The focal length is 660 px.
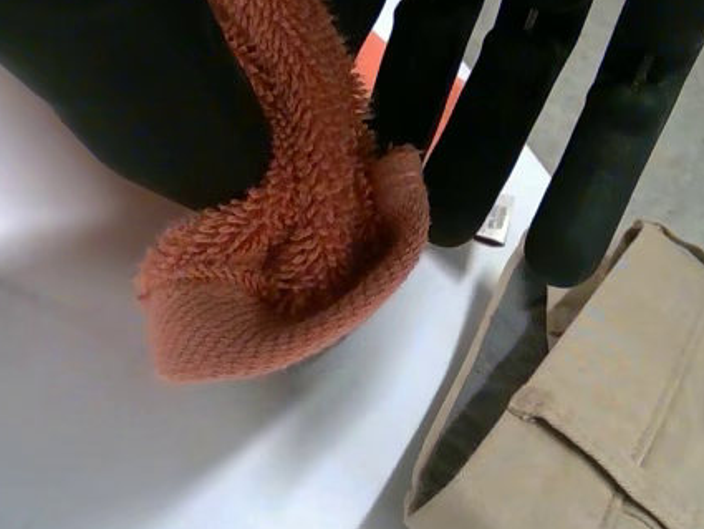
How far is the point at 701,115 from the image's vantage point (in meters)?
0.519

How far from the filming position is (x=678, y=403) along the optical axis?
7.76 inches

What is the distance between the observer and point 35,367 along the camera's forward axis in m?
0.164

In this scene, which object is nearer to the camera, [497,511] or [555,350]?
[497,511]

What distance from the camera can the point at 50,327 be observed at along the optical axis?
17.2 cm

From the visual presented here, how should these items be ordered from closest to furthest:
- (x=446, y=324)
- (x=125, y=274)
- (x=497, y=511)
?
(x=497, y=511) < (x=125, y=274) < (x=446, y=324)

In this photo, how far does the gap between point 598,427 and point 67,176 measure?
17.4cm

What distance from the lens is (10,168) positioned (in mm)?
189

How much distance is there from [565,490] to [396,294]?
138 millimetres

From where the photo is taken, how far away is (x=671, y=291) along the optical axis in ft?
0.769

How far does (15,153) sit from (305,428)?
12.2cm

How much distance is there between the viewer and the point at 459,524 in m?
0.160

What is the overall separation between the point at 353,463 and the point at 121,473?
0.268ft

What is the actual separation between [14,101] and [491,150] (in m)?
0.153

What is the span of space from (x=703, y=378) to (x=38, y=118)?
0.751 feet

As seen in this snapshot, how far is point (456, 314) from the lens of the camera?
319 mm

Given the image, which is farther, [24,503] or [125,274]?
[125,274]

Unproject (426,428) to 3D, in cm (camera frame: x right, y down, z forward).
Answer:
(2.9, 6.4, 25.6)

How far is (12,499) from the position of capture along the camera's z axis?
14.5 cm

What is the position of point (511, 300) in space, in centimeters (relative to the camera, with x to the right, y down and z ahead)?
(7.2, 1.6, 29.3)

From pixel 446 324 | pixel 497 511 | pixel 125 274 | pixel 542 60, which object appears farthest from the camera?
pixel 446 324

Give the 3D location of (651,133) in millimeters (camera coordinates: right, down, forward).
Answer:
(54, -24, 117)

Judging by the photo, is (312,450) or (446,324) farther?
(446,324)
